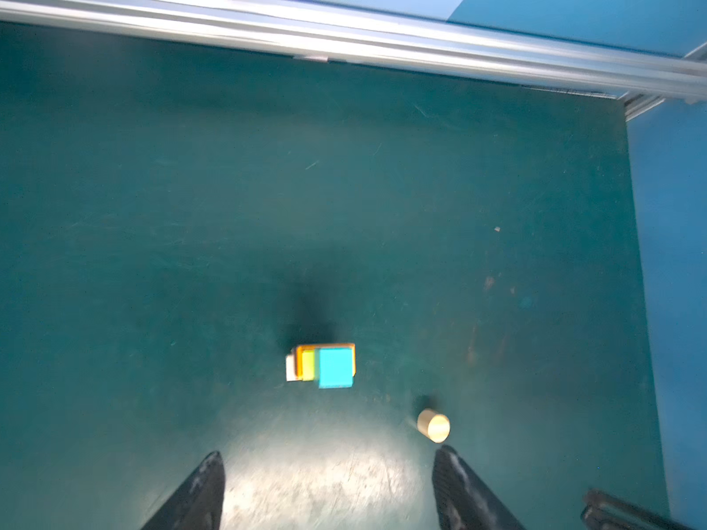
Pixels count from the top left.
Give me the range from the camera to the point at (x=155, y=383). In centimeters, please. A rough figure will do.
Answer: Depth: 31 cm.
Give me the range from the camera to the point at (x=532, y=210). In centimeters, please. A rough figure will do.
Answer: Depth: 50 cm.
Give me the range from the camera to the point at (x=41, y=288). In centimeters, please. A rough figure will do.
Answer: Depth: 29 cm.
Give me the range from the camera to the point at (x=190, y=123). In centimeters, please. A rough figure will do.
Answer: Depth: 37 cm.
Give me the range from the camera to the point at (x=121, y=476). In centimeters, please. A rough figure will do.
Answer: Depth: 29 cm.
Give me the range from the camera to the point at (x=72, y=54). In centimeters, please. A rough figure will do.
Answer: Depth: 34 cm.
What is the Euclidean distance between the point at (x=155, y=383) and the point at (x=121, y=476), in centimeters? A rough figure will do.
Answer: approx 10 cm
